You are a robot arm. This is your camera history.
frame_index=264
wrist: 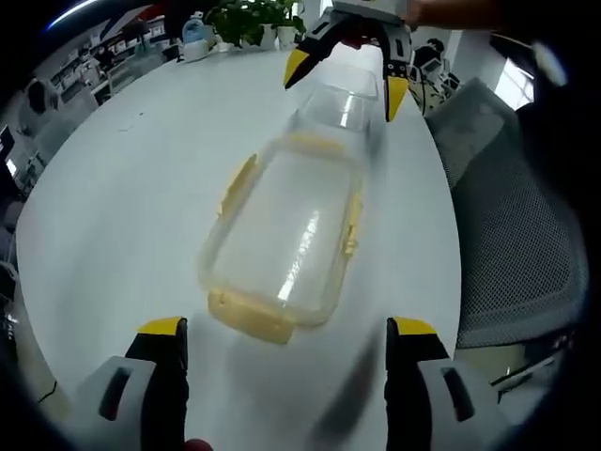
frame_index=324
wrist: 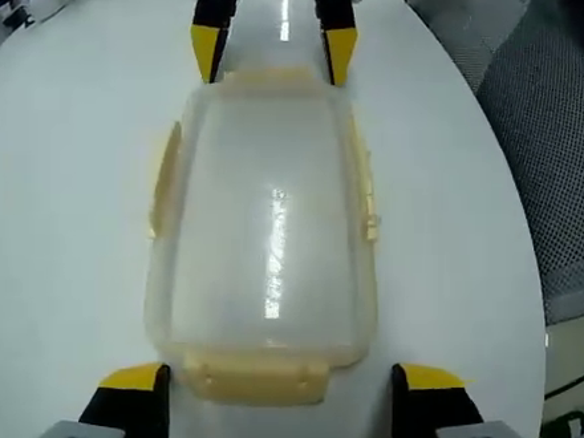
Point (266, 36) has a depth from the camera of 22.4cm.
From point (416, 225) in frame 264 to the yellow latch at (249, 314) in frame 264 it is 17.4cm.
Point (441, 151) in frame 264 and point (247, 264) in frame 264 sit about 38.7cm from each other.
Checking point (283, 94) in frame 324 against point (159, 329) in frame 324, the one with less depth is point (159, 329) in frame 324.
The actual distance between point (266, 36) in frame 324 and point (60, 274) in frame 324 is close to 25.6cm.
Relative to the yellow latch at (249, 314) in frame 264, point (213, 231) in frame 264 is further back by 3.8cm.
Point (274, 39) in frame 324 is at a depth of 22.2cm.
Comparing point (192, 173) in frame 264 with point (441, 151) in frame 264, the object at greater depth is point (441, 151) in frame 264.
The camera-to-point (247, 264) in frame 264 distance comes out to 15.0cm.
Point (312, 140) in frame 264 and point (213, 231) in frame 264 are 15.7cm apart.
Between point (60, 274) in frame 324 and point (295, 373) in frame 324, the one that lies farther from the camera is point (60, 274) in frame 324.
